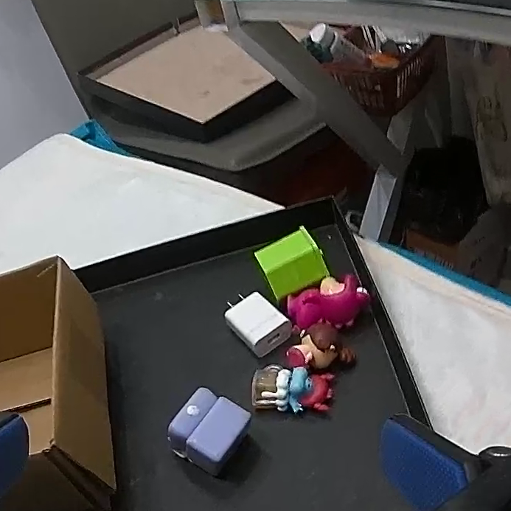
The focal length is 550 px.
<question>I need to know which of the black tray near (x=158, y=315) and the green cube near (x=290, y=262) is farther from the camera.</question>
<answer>The black tray lies farther out.</answer>
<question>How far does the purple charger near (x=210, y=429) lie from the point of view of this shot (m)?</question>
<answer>Roughly 0.359 meters.</answer>
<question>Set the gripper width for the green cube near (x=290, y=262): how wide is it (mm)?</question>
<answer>Maybe 51 millimeters.</answer>
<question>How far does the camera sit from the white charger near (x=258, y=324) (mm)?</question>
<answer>I'd estimate 440 millimeters.</answer>
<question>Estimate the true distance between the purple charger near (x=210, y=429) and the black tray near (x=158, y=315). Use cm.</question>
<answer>roughly 17.2 centimeters</answer>
